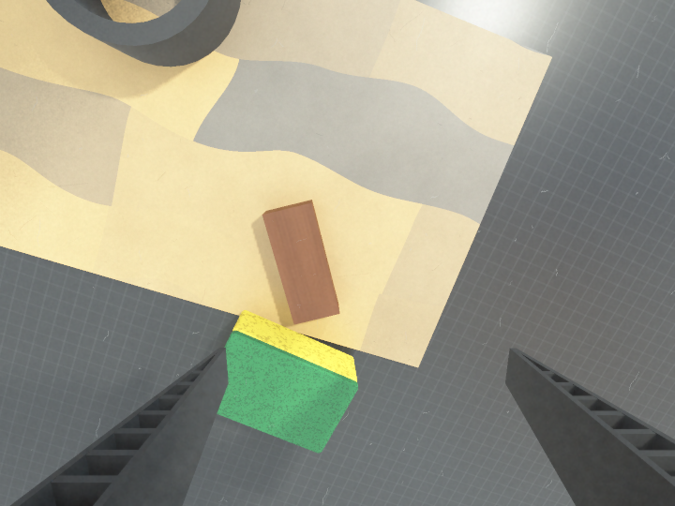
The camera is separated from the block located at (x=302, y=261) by 25.6 cm.
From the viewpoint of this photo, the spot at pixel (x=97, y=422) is 30.3 cm away.
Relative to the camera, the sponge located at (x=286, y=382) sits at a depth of 25.3 cm.
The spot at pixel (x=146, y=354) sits 29.0 cm from the camera.
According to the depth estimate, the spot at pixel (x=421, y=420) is 31.5 cm from the camera.
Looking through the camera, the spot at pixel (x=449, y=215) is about 27.2 cm away.
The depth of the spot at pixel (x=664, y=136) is 26.7 cm.
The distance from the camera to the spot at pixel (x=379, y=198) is 26.6 cm.
